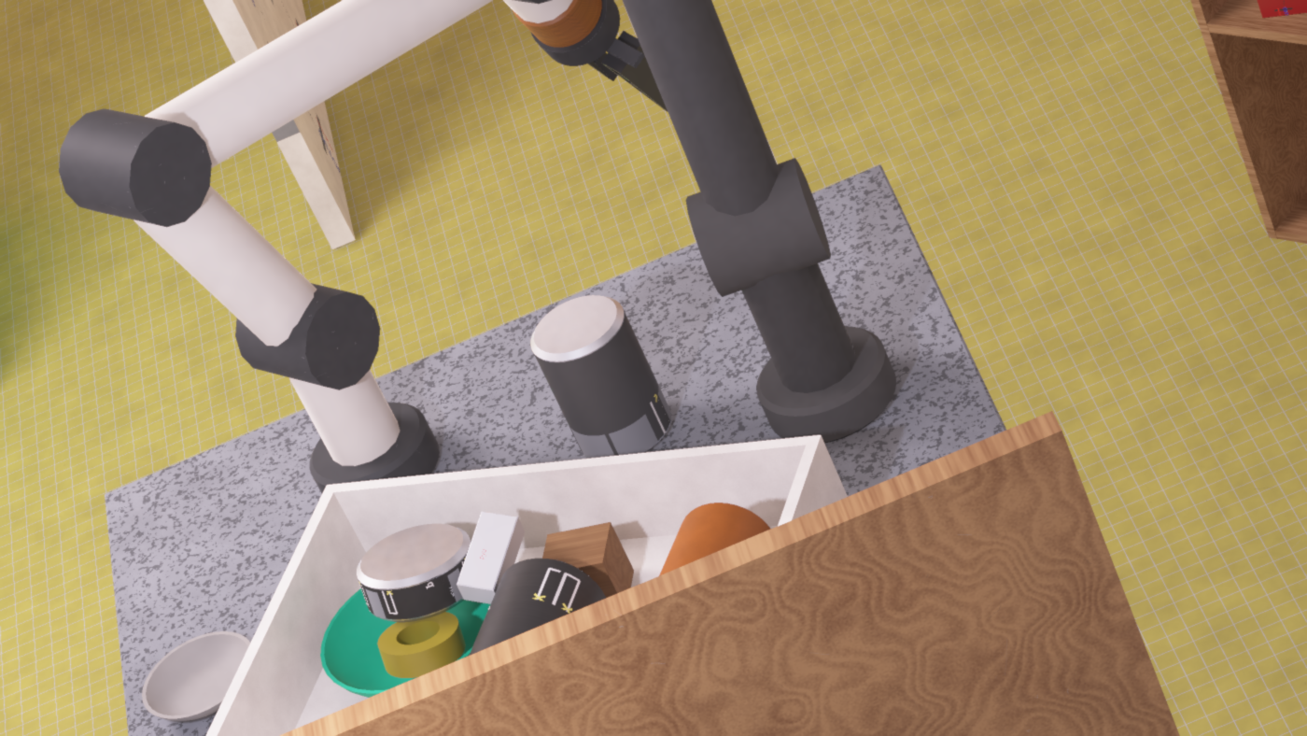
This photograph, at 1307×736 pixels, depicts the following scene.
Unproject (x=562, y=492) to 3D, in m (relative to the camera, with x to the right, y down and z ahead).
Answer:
(-0.066, 0.090, 2.639)

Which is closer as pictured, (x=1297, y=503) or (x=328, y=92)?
(x=328, y=92)

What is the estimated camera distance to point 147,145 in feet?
8.396

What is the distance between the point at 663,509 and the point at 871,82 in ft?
7.184

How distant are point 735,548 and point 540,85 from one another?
119.85 inches

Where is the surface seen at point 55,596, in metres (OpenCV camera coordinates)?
(-0.739, 0.282, 4.506)

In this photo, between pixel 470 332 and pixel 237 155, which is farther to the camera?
pixel 237 155

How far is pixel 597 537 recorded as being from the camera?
258.7cm

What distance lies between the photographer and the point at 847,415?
8.675 feet

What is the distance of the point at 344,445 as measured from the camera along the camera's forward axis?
2.782 meters

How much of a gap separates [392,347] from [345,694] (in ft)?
6.738

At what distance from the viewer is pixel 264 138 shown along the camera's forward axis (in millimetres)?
5206

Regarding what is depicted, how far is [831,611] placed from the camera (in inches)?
81.18

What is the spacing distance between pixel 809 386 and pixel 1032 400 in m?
1.490

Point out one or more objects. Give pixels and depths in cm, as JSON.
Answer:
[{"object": "box", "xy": [489, 556], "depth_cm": 257.5}]

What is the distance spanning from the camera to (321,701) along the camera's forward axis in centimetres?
263.5

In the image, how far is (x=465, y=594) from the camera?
257.8 centimetres
